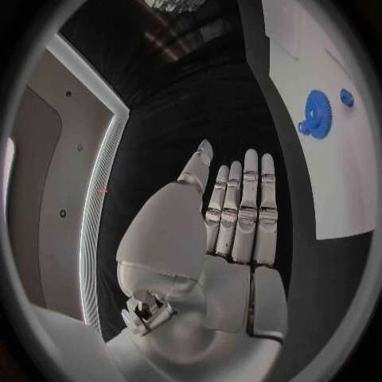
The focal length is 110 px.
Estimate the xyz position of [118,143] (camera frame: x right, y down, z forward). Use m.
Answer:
(-1.081, -0.553, 1.306)

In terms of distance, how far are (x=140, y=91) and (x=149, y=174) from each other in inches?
45.82

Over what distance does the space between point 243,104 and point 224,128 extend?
25.4 cm

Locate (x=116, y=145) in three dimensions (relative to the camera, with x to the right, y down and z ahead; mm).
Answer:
(-1093, -529, 1287)

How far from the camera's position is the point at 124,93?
119.3 cm

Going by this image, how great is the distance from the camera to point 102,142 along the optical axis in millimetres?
1112

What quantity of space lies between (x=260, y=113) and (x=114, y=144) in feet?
5.729

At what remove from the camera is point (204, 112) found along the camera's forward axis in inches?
32.19

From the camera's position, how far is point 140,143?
1.057 metres

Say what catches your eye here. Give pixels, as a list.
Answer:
- gear (318,114)

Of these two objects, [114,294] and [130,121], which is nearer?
[114,294]

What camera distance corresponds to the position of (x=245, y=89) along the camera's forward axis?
2.346 feet

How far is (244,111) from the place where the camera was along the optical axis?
0.676 metres

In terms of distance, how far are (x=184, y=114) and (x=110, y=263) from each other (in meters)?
1.401

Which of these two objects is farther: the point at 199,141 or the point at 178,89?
the point at 178,89

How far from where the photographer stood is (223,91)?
79.6 centimetres

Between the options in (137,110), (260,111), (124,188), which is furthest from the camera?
(137,110)

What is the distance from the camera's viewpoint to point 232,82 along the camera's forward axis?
785 mm
